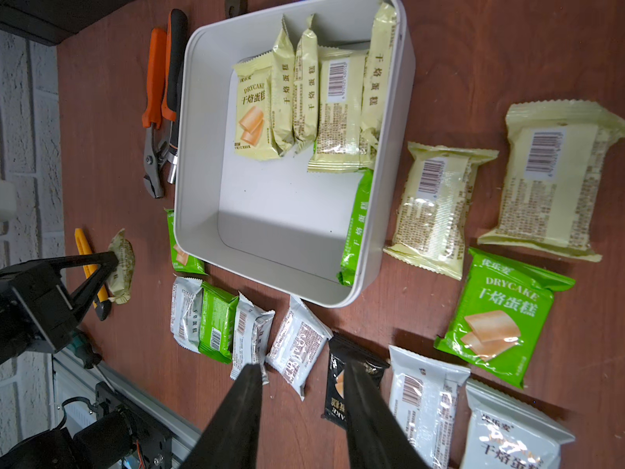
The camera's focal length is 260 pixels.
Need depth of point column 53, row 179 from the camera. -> 0.557 m
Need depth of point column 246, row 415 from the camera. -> 0.072 m
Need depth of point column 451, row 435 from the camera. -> 0.185 m
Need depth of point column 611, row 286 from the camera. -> 0.154 m
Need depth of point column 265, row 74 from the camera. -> 0.234 m
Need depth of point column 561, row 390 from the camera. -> 0.168 m
